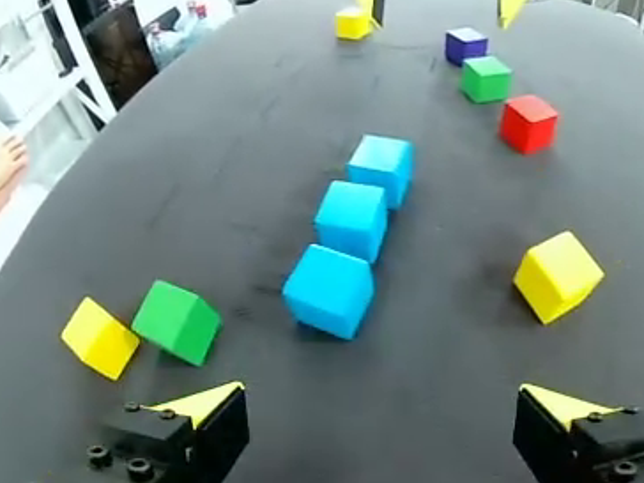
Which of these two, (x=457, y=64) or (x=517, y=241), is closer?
(x=517, y=241)

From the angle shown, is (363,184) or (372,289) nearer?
(372,289)

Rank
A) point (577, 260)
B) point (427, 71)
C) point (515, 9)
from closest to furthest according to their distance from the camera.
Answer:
point (577, 260) → point (515, 9) → point (427, 71)

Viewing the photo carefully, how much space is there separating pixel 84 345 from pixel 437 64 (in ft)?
1.221

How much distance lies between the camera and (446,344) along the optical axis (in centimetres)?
16.9

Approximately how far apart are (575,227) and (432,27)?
12.90 inches

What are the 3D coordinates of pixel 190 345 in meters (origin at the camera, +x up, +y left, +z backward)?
(-0.051, 0.067, -0.174)

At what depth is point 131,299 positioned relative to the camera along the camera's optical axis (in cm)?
21.7

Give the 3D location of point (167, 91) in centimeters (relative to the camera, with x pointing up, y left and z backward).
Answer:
(17.6, 18.8, -38.9)

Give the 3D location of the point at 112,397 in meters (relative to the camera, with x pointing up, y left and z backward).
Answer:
(-0.087, 0.126, -0.179)

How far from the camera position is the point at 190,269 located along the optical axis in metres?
0.224

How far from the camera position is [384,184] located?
21.0 cm

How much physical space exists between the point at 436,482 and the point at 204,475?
0.107 m

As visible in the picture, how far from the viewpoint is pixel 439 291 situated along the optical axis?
187 millimetres

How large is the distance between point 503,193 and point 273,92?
23.0 centimetres

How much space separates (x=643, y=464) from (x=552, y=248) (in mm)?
130

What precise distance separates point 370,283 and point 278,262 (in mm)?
60

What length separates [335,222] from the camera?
18.8 centimetres

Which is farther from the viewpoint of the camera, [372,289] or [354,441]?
[372,289]

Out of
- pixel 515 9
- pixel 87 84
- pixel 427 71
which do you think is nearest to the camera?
pixel 515 9

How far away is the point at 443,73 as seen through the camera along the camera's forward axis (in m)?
0.318

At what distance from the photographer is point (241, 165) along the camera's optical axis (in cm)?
27.5

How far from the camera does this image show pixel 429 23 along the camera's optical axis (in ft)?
1.316
